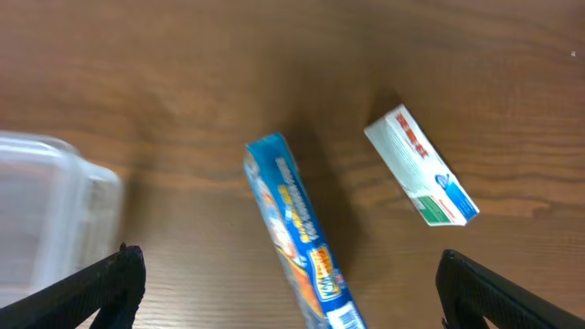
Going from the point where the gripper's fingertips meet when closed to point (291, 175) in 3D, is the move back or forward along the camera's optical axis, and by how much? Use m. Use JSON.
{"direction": "forward", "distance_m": 0.102}

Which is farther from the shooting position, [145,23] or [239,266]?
[145,23]

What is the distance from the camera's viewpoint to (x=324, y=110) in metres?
0.315

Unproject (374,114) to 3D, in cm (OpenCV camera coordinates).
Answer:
(9.1, -5.2, 32.0)

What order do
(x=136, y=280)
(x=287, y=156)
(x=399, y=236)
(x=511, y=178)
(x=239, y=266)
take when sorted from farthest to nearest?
(x=511, y=178) → (x=399, y=236) → (x=239, y=266) → (x=287, y=156) → (x=136, y=280)

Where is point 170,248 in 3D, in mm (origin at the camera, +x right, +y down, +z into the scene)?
(-113, 80, 279)

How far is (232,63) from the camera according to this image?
312 millimetres

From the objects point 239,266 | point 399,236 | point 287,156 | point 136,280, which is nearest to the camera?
point 136,280

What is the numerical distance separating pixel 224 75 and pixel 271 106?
0.059m

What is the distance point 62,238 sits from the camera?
10.62 inches

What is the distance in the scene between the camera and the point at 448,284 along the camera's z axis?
0.291ft

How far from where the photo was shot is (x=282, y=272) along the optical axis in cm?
28.6

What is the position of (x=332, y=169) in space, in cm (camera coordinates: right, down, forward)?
(4.4, 0.6, 30.6)

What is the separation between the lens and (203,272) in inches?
10.97

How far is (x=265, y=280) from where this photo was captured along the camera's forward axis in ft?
0.930

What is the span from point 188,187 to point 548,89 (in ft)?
1.397

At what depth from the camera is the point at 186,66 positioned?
0.307 metres

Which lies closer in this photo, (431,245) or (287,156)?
(287,156)

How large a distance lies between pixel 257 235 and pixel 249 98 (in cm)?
14.0

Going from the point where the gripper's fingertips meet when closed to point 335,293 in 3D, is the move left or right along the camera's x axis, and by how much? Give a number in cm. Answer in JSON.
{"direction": "right", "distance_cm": 2.9}

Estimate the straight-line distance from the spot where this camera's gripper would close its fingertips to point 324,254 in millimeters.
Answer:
101

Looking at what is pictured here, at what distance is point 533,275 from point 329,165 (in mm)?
248

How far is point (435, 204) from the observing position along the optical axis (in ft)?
0.898

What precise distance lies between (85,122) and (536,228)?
48.3 centimetres

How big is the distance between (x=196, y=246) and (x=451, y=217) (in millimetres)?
237

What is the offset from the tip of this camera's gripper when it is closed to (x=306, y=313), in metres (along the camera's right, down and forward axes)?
(0.015, 0.095, 0.160)

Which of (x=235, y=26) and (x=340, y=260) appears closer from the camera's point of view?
(x=340, y=260)
